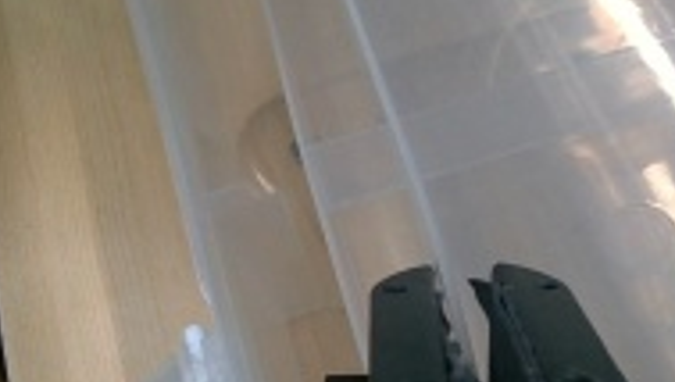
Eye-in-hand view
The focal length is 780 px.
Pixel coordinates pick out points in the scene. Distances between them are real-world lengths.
The direct distance between pixel x=576, y=319 and pixel x=87, y=169 works out to 26.5 centimeters.
Pixel x=98, y=91 is at a depth of 33.6 centimeters.
The image puts pixel x=576, y=319 at a depth of 8.8 centimeters.
Comparing how far pixel x=130, y=223 and pixel x=201, y=130 are from the camera, the farther is pixel x=130, y=223.
From pixel x=130, y=223 to pixel x=19, y=315 it is 5.3 centimeters.
By my estimate, pixel x=19, y=315 is 29.5 centimeters from the camera.
Pixel x=87, y=169 sits 32.0 centimeters from the camera.
